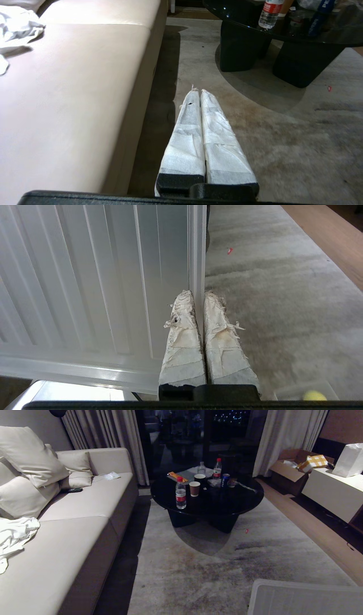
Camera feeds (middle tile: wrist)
pixel (317, 280) z distance from camera - 91.6 cm
Euclidean pixel (341, 224)–pixel (276, 267) - 61.8 cm
depth of pixel (341, 224) - 117.5 cm
range pixel (317, 280) to pixel (246, 252) - 40.4 cm
pixel (257, 260) camera distance - 105.1 cm
depth to pixel (246, 252) - 110.5 cm
lens-to-pixel (294, 260) distance - 102.5 cm
